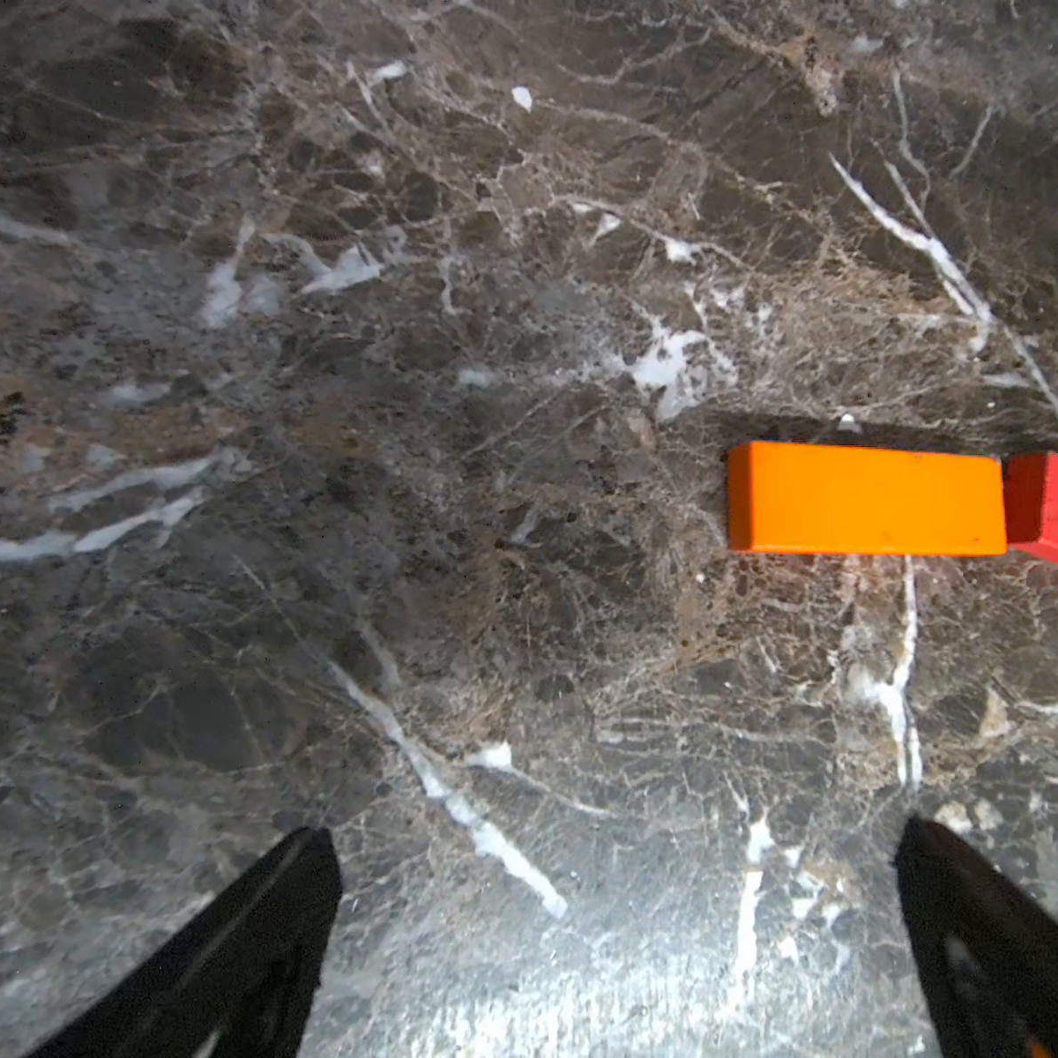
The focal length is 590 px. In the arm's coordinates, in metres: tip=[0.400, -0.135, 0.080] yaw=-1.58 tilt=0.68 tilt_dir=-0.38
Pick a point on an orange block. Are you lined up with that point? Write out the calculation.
Orange block: pixel (868, 498)
Where the gripper would land, going straight down: (541, 758)
Gap right in the image ~ 0.092 m
Gap up in the image ~ 0.066 m
Image right, in the arm's axes = (cos(yaw), sin(yaw)) = (cos(-1.58), sin(-1.58)) = (-0.009, -1.000)
Image up, in the arm's axes = (-sin(yaw), cos(yaw)) = (1.000, -0.009)
Move = gap right * image right + gap up * image up = 0.092 * (-0.009, -1.000) + 0.066 * (1.000, -0.009) = (0.065, -0.093) m
New position = tip + move = (0.400, -0.135) + (0.065, -0.093) = (0.465, -0.228) m
Distance to move = sqrt(0.065**2 + (-0.093)**2) = 0.113 m
Lined up (within 0.02 m)? 0.113 >= 0.02, so no
